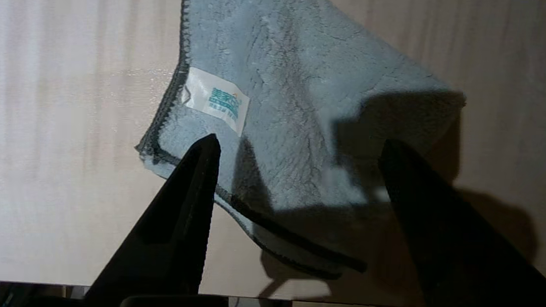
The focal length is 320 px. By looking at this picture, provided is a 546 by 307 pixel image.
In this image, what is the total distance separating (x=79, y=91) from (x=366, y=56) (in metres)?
0.178

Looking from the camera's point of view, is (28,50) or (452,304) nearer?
(452,304)

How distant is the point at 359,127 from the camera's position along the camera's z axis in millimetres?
163

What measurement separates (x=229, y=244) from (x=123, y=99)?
115 millimetres

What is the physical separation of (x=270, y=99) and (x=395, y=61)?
0.254 feet

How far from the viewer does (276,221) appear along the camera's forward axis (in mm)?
181

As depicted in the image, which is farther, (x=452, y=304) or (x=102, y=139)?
(x=102, y=139)

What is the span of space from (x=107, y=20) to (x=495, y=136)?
24.2 cm

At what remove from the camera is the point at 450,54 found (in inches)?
7.02

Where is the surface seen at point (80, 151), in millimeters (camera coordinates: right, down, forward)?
(-126, -1, 207)

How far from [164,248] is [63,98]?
0.589ft

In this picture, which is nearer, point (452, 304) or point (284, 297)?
point (452, 304)

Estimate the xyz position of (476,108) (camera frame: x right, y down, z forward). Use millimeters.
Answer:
(117, -26, 180)

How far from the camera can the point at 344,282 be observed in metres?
0.200

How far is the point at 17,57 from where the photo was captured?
0.203 meters

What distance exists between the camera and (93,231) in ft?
0.698

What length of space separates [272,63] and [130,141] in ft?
0.355

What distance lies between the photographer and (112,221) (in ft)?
0.692

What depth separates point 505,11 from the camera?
0.173 metres

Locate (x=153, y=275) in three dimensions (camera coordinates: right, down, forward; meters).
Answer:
(-0.026, 0.027, 0.068)

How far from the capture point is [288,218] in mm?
180
